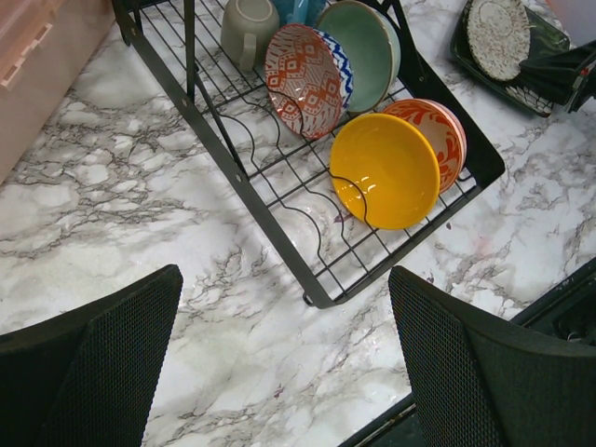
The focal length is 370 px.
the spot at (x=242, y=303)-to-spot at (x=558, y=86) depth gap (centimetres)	15.6
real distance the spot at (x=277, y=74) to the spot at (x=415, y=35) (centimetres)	26.5
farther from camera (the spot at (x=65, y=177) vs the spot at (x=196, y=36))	spot at (x=196, y=36)
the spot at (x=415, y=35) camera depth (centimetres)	55.2
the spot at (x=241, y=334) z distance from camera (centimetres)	36.9
